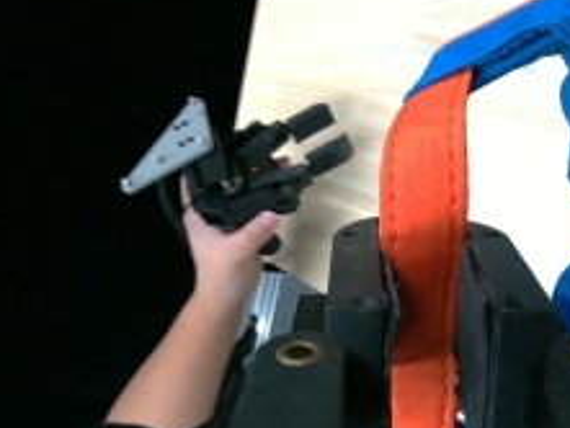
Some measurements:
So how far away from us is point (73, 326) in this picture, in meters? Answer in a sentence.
Judging by eye, point (73, 326) is 1.230 m from the camera.
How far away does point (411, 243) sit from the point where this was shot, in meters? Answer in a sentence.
In this image, the depth of point (411, 243) is roughly 0.099 m.
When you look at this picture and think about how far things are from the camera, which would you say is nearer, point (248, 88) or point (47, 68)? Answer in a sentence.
When point (248, 88) and point (47, 68) are compared by distance to the camera, the closer is point (248, 88).
